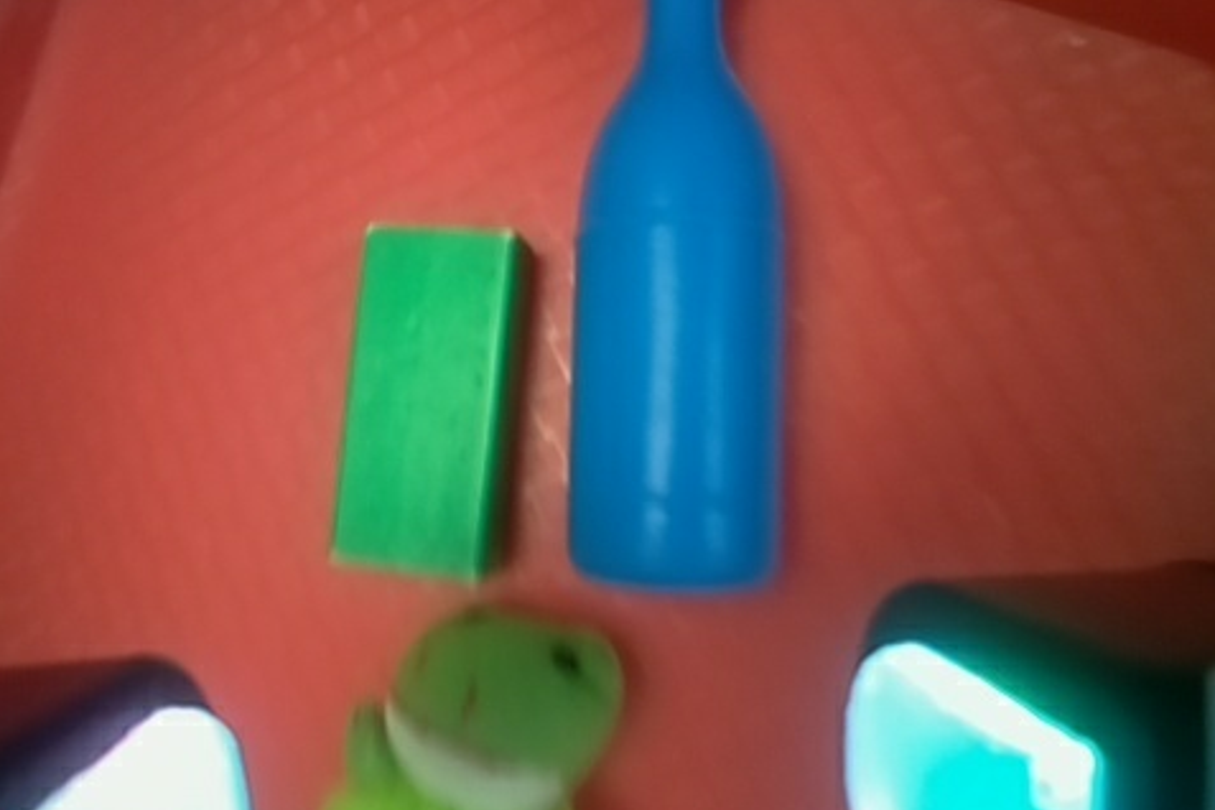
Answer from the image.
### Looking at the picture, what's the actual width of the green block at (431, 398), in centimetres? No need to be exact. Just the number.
3

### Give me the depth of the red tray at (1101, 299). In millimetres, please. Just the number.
132

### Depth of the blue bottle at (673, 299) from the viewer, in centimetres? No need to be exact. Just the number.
12

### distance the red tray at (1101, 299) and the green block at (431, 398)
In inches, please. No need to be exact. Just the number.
4

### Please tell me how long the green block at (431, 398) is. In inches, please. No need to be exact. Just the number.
2

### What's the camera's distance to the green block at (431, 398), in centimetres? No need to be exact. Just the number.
14

